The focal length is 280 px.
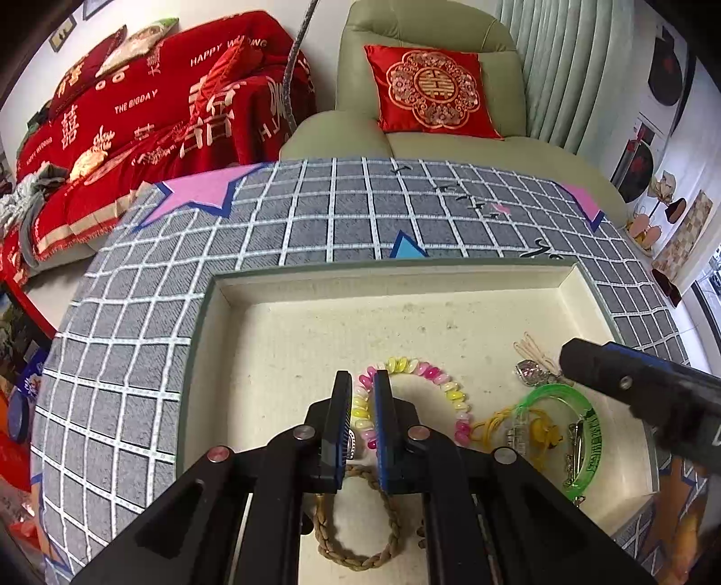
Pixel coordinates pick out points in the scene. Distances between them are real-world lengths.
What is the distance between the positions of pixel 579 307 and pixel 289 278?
236mm

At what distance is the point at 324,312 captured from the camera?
189 millimetres

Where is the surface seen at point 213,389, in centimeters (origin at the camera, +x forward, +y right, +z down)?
(14.4, -9.0, 4.9)

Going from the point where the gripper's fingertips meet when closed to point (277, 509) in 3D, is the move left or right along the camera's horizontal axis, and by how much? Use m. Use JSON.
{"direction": "left", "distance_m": 0.018}

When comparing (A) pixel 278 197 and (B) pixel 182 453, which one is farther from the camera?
(A) pixel 278 197

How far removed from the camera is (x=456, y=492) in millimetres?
54

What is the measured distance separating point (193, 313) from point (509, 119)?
3.881ft

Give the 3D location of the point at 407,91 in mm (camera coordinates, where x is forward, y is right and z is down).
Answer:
(652, 134, -663)

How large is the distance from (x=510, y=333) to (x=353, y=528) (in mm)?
165

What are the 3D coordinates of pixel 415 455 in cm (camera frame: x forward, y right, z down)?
(7.4, 1.5, 4.4)

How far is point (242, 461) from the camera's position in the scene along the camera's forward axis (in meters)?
0.065

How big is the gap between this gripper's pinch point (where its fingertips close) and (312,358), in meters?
0.049

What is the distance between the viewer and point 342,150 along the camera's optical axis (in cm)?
48.7

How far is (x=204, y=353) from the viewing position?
0.473ft

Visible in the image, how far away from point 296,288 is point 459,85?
36.04 inches

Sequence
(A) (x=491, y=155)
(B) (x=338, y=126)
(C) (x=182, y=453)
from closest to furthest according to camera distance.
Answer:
1. (C) (x=182, y=453)
2. (B) (x=338, y=126)
3. (A) (x=491, y=155)

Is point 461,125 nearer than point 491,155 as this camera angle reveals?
No

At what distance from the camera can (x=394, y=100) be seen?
668 millimetres

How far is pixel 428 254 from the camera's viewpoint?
232 mm

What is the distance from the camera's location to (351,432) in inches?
5.47

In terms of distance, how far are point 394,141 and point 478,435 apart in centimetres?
75.4

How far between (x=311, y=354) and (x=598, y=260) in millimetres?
347

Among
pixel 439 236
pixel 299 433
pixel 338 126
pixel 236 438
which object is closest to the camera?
pixel 299 433

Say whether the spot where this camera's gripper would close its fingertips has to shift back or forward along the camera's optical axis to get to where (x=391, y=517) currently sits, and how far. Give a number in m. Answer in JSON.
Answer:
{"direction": "back", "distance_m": 0.018}

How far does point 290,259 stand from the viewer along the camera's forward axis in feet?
0.727

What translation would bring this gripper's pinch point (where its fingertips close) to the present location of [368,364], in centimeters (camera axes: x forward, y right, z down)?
(3.7, 0.3, 0.0)

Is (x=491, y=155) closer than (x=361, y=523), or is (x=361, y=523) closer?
(x=361, y=523)
